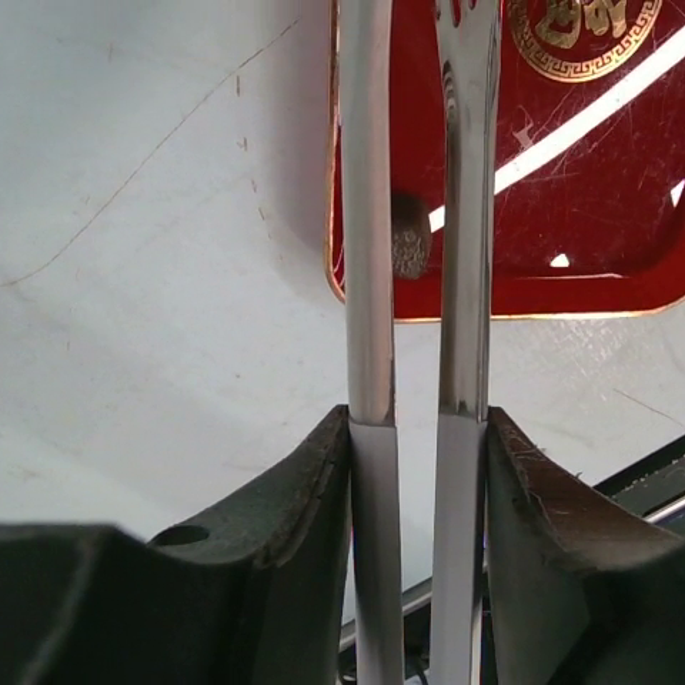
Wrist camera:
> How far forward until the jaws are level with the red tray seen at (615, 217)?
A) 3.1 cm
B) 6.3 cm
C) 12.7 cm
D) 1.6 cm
C) 12.7 cm
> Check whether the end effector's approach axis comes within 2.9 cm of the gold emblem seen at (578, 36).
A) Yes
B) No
B) No
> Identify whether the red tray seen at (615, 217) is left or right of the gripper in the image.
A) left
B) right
B) right
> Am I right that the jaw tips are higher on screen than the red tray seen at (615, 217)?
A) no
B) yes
A) no
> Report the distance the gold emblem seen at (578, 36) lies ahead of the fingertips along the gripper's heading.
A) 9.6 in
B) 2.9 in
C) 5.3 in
C) 5.3 in
